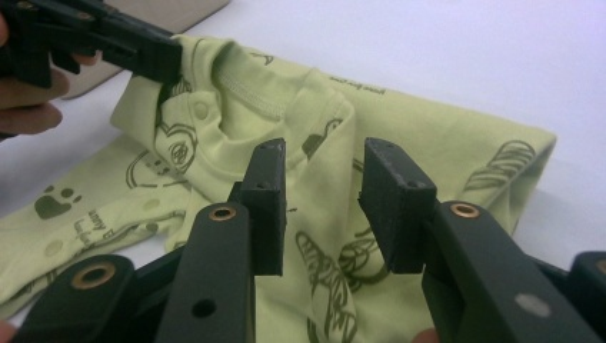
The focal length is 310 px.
Query: distance camera pixel <415, 119>
Give it in millimetres.
Result: ~142 millimetres.
Query: Estimate the distance that separates pixel <378, 25> and pixel <578, 196>. Give it in millimetres.
Result: ~209 millimetres.
Query: What's the depth of pixel <578, 196> in this frame, in millimetres?
Result: ~140 millimetres.
Query: Which is more close to camera, pixel <92, 249> or the cloth at pixel <442, 143>?
Result: The cloth at pixel <442, 143>.
Query: dist pixel <25, 209> to the cloth at pixel <442, 143>, in millimetres?
Result: ~262 millimetres.
Query: Taking depth into account, what's the distance between pixel <419, 179> and pixel <556, 57>, in millimetres?
Result: ~198 millimetres.
